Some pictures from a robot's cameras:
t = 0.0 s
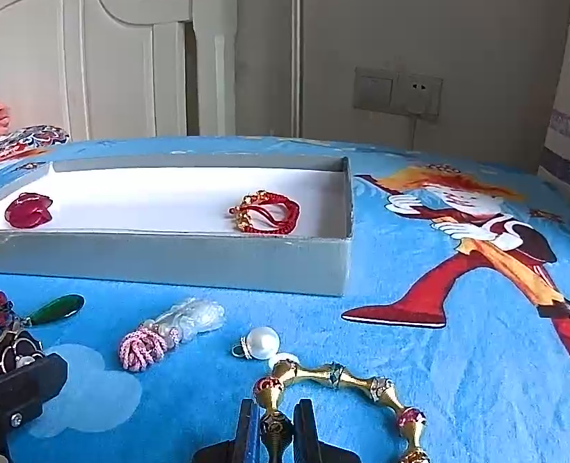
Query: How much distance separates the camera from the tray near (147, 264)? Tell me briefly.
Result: 225 mm, roughly.
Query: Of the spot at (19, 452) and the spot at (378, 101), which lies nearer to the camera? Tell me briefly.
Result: Looks like the spot at (19, 452).
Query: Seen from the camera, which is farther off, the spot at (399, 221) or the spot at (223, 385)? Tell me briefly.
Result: The spot at (399, 221) is farther.
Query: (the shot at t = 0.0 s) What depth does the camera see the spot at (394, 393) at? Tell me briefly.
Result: About 150 mm.
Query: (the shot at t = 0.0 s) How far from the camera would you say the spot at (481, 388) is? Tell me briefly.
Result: Around 157 mm.
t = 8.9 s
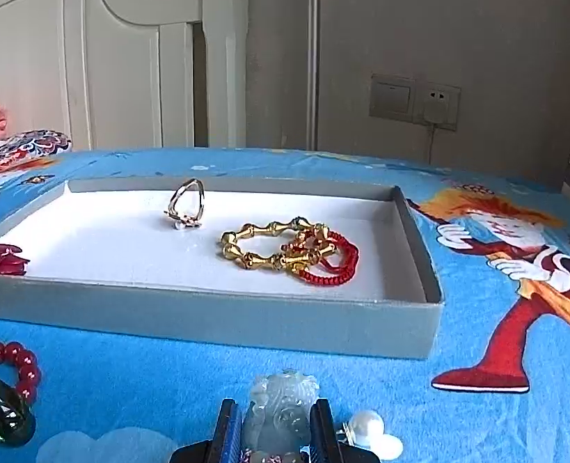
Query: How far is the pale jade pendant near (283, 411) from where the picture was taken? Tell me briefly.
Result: It's roughly 115 mm from the lens.
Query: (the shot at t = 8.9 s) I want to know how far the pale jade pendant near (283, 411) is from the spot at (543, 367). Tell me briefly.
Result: Around 155 mm.
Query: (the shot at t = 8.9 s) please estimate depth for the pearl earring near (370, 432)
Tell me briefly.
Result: Around 144 mm.
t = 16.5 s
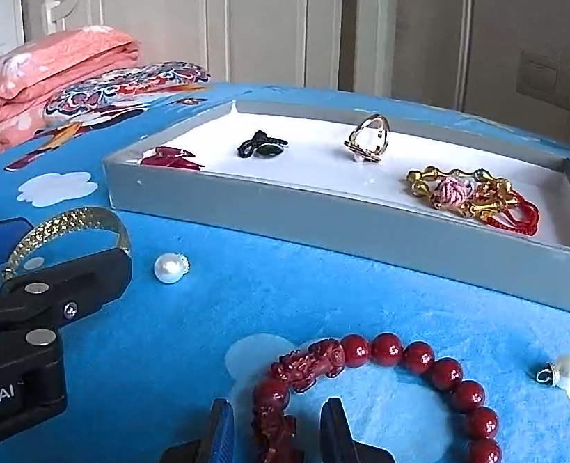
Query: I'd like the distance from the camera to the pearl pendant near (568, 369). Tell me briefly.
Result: It's roughly 130 mm from the lens.
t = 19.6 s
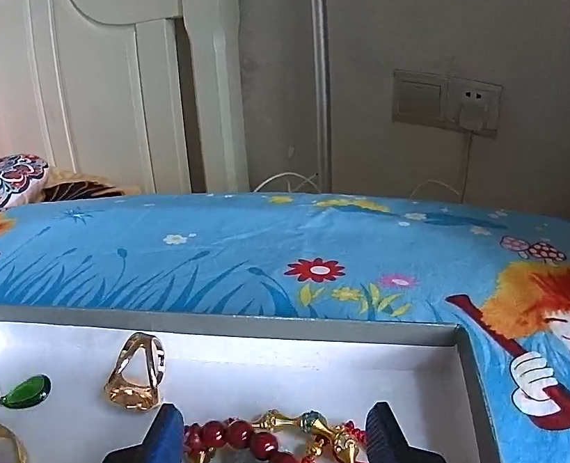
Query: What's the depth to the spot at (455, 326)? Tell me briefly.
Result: Around 197 mm.
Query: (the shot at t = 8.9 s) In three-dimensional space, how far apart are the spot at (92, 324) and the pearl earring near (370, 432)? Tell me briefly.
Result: Approximately 151 mm.
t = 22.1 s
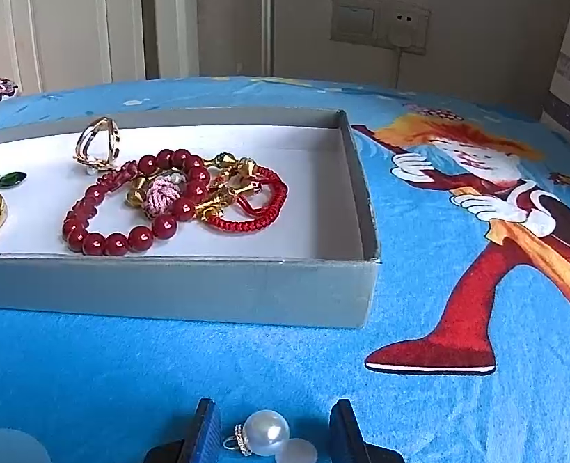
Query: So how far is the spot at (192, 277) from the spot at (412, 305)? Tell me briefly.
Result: Around 91 mm.
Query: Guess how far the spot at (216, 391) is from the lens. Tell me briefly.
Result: 135 mm or so.
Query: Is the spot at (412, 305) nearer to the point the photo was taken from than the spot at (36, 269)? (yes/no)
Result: no
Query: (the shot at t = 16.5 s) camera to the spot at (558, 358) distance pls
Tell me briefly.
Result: The camera is 137 mm from the spot at (558, 358).
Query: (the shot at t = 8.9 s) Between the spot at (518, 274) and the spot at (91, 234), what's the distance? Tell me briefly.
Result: I get 326 mm.
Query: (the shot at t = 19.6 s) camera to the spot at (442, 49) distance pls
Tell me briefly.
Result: I'd say 614 mm.
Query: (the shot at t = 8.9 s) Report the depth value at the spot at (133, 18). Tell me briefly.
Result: Depth: 892 mm.
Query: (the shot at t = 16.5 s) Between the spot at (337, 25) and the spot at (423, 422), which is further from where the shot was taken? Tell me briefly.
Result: I think the spot at (337, 25).
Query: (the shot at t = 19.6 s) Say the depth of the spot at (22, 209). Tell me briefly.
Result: It's 456 mm away.
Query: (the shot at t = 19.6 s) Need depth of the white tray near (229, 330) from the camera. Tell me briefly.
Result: The camera is 217 mm from the white tray near (229, 330).
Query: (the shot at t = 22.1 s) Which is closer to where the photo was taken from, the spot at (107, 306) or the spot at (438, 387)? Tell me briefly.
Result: Closer: the spot at (438, 387)
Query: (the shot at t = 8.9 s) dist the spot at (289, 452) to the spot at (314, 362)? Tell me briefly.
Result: Roughly 93 mm in a straight line.
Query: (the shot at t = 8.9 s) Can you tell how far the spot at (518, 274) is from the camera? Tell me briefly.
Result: I'd estimate 279 mm.
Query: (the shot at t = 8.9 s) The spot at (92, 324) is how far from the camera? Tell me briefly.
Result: Its depth is about 207 mm.
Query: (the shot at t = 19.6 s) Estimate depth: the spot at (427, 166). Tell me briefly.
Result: Roughly 703 mm from the viewpoint.
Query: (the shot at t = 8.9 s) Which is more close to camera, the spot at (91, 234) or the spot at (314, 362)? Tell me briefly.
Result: The closer one is the spot at (314, 362).
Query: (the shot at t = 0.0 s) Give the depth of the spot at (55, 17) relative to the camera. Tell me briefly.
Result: Maybe 1003 mm.
